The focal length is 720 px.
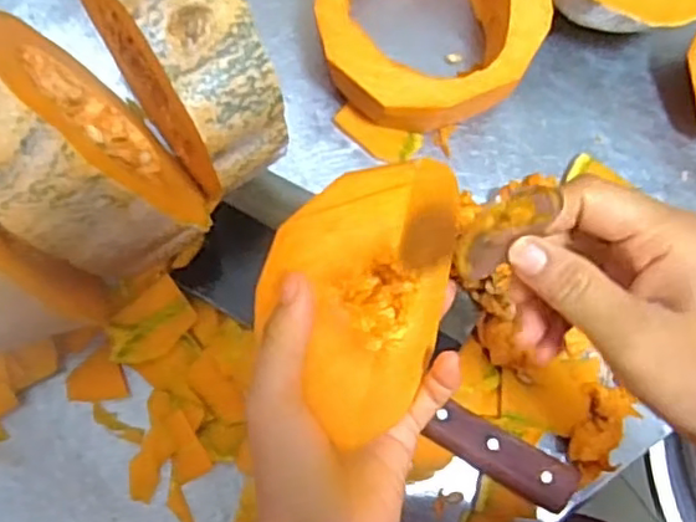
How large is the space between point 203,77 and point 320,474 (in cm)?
20.4

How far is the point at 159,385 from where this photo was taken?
466mm

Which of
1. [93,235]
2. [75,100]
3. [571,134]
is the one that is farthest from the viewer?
[571,134]

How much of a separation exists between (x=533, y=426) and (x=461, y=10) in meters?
0.309

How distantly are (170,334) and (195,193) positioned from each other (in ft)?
0.308

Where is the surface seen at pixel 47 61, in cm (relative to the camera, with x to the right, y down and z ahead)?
(-17.9, -11.8, 44.1)

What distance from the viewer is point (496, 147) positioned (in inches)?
21.40

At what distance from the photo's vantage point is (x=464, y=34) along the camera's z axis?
21.69 inches

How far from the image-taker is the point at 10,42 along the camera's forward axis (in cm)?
41.2

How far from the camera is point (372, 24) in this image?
0.555 m

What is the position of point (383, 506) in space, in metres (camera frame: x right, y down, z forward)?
(0.014, 0.101, 0.289)

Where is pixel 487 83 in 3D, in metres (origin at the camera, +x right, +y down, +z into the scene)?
(0.092, -0.116, 0.487)

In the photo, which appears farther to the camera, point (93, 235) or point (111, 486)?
point (111, 486)

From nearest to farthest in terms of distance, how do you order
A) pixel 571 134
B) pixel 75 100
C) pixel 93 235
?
pixel 93 235 → pixel 75 100 → pixel 571 134

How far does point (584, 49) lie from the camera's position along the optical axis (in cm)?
56.5

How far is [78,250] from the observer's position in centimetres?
38.4

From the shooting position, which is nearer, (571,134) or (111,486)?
(111,486)

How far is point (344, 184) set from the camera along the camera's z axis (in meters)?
0.277

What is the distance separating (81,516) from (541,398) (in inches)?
12.50

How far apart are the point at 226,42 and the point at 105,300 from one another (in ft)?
0.671

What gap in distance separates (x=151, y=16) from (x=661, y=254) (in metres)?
0.250

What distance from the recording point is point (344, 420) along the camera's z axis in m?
0.275
